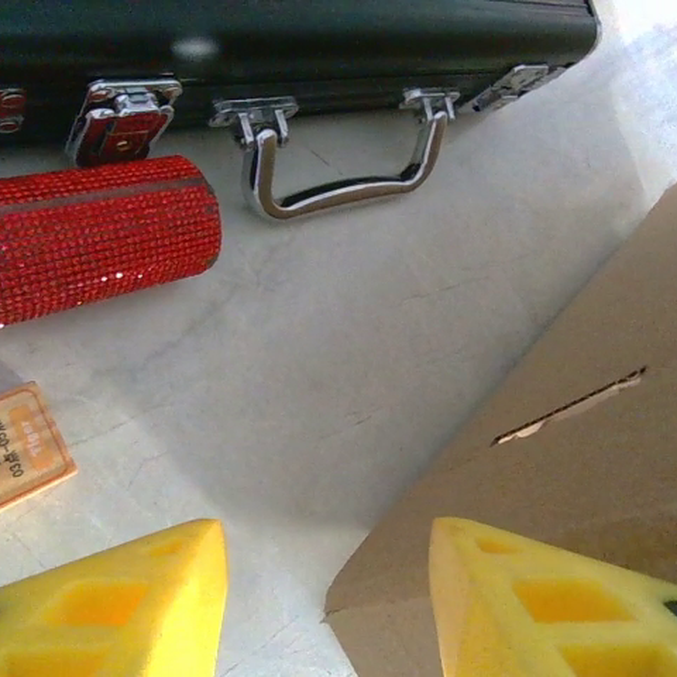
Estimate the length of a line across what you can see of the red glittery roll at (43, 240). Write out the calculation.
Real span: about 3.6 cm
Opposite edges: (35, 175), (53, 313)
Span in pixels = sqrt((53 - 35)^2 + (313 - 175)^2) = 139 px
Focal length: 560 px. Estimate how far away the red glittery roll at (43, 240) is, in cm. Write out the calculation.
Distance = focal length * real span / span in pixels = 560 * 3.6 / 139 = 14.5 cm
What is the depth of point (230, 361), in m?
0.20
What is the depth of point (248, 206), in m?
0.22
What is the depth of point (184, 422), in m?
0.19
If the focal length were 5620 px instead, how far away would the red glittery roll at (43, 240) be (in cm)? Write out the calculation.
Distance = focal length * real span / span in pixels = 5620 * 3.6 / 139 = 145.6 cm
